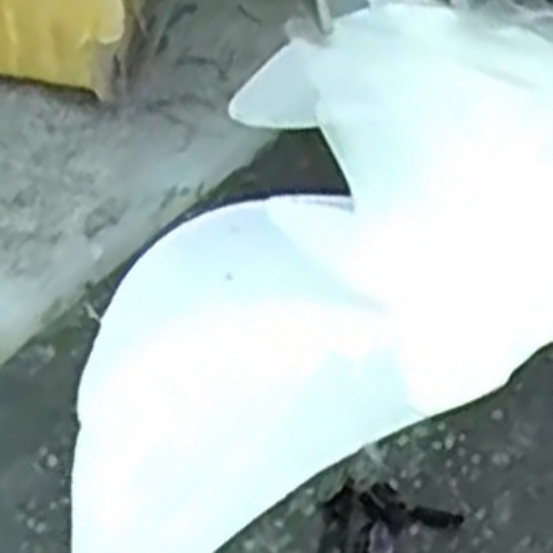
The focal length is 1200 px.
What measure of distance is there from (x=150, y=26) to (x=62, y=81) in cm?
5.6

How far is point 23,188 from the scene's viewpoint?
420 mm

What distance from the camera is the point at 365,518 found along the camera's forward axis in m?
0.336

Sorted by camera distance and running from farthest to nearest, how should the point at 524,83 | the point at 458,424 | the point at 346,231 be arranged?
the point at 524,83
the point at 346,231
the point at 458,424

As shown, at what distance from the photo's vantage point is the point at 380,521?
0.335 metres

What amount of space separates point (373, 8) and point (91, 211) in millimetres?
174

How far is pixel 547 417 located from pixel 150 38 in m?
0.222

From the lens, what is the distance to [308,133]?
17.96 inches

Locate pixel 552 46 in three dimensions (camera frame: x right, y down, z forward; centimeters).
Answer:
(11.2, -9.3, 47.7)

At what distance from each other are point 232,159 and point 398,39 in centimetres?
9.9

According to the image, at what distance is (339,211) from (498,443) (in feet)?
0.364

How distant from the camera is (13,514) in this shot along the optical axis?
0.332 m

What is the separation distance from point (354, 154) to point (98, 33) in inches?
4.03

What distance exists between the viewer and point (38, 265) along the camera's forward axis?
394mm

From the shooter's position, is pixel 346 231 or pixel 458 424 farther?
pixel 346 231

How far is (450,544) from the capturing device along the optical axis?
336 mm

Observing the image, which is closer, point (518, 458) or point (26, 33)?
point (518, 458)

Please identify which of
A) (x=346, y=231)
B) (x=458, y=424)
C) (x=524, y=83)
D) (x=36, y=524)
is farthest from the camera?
(x=524, y=83)

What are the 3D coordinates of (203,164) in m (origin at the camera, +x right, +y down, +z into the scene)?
(-0.026, -0.041, 0.439)

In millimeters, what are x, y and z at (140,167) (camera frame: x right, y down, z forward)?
(-48, -39, 432)

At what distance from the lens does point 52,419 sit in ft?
1.160

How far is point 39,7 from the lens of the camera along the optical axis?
0.424m
